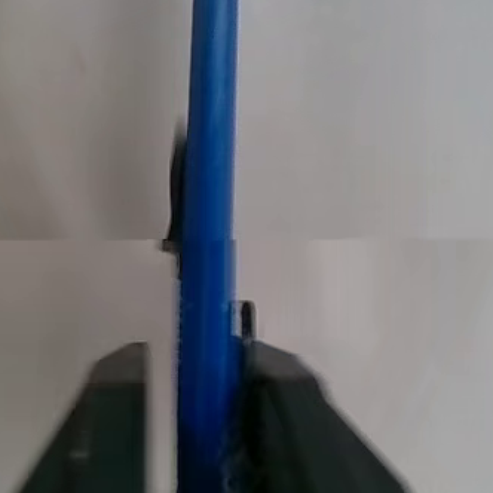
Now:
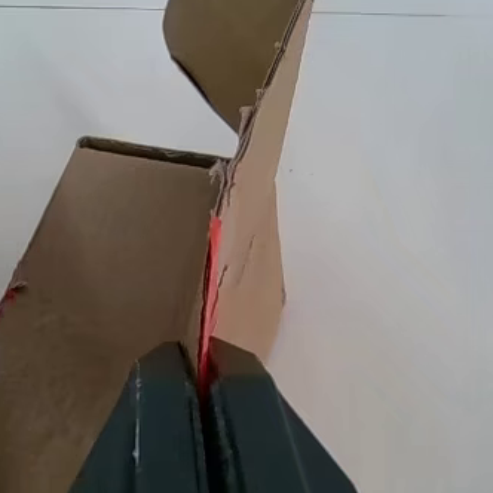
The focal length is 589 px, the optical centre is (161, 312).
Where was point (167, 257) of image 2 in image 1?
out of view
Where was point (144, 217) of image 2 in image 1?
out of view
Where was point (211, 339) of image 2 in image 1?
on the gripper
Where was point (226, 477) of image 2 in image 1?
on the gripper
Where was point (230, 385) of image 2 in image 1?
on the gripper
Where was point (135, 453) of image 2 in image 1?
on the gripper
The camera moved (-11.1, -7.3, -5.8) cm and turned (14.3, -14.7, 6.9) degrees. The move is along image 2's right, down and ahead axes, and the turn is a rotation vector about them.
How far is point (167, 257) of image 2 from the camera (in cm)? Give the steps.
In image 1: out of view, so can't triangulate
Depth ~ 13.7 cm
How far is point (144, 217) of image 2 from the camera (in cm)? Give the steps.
In image 1: out of view, so can't triangulate
Depth ~ 14.3 cm
